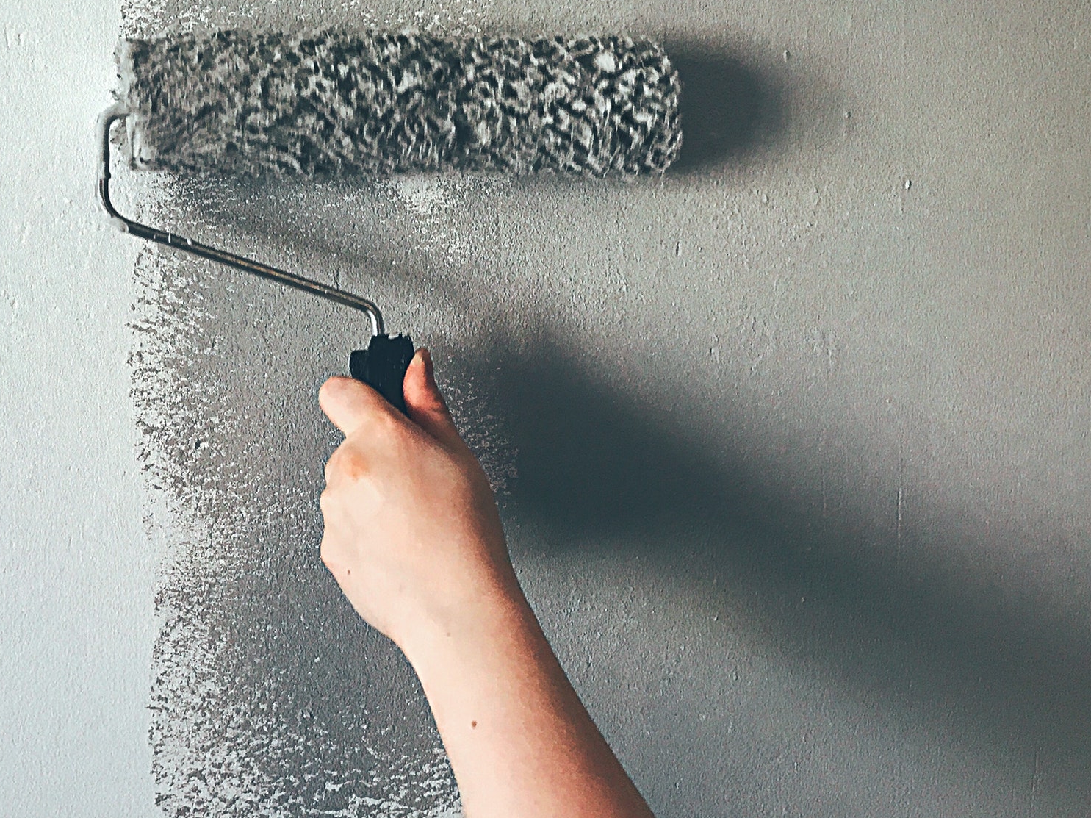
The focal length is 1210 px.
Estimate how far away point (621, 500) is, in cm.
62.6
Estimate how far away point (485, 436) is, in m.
0.610
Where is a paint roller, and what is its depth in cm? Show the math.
Location: (384, 123)
Edge pixels: (102, 137), (675, 110)
Apparent size = √((675 - 102)² + (137 - 110)²) = 574 px
Actual size ≈ 26.0 cm
Depth = focal length · actual size / apparent size = 1210 · 26.0 / 574 = 54.8 cm
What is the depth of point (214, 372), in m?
0.587
